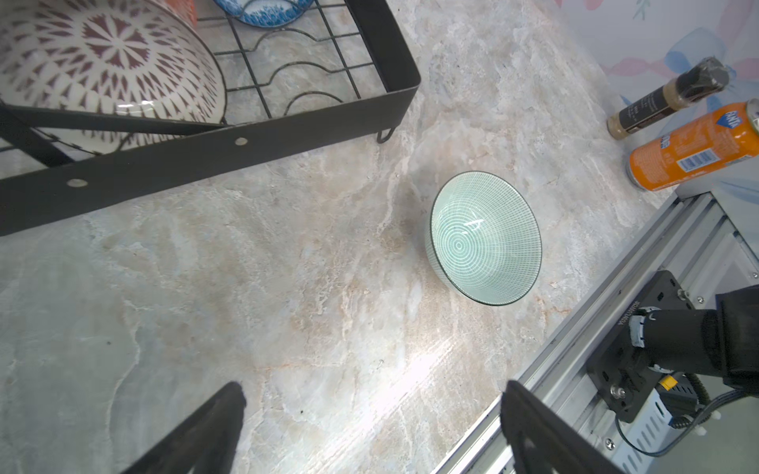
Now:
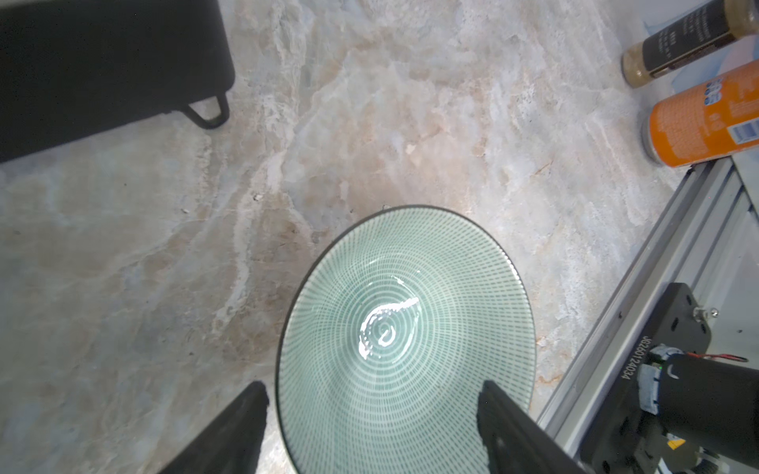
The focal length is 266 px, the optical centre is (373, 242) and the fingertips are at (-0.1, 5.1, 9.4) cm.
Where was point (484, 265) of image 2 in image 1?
[516, 212]
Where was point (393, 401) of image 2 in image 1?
[465, 279]
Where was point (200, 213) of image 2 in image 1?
[374, 179]
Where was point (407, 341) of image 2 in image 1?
[471, 255]
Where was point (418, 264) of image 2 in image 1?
[478, 209]
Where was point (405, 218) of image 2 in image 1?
[474, 177]
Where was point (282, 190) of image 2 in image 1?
[408, 174]
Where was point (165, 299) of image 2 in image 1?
[358, 214]
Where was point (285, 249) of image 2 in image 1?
[408, 201]
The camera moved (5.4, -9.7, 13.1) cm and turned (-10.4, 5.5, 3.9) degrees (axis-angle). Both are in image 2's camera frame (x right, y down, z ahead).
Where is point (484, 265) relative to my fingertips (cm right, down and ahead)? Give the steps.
Match in image 1: (516, 212)
Lens distortion: small
With the camera's turn undone = (516, 212) rotated by (10.4, -5.5, -3.9) degrees = (486, 155)
Shift in y = 155 - 265 = -110 px
Pixels from centre = 155 - 242 = -87 px
Depth = (focal length × move down - pixels from centre × move ahead) / shift = (266 × (-9.7) - (-87) × 13.1) / (-110) = (-2580.2 - (-1139.7)) / (-110) = -1440.5 / (-110) = 13.1 cm
Right of the camera = (x - centre x) × depth / focal length = (484 - 373) × 13.1 / 266 = 5.5 cm
Down from the camera = (y - centre y) × depth / focal length = (265 - 242) × 13.1 / 266 = 1.1 cm
From the fingertips = (right, down, depth) - fingertips = (5.5, 1.1, 13.1) - (-0.1, 5.1, 9.4) = (5.6, -4.0, 3.7) cm
Would closing now pinch that exact spot? no
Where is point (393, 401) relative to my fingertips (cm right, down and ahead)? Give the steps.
Match in image 1: (465, 279)
Lens distortion: small
With the camera's turn undone = (465, 279) rotated by (10.4, -5.5, -3.9) degrees = (437, 225)
Shift in y = 225 - 401 = -176 px
Pixels from centre = 225 - 242 = -17 px
Depth = (focal length × move down - pixels from centre × move ahead) / shift = (266 × (-9.7) - (-17) × 13.1) / (-176) = (-2580.2 - (-222.7)) / (-176) = -2357.5 / (-176) = 13.4 cm
Right of the camera ≈ 1.0 cm
Down from the camera ≈ 7.5 cm
From the fingertips = (right, down, depth) - fingertips = (1.0, 7.5, 13.4) - (-0.1, 5.1, 9.4) = (1.1, 2.4, 4.0) cm
Would closing now pinch that exact spot? no
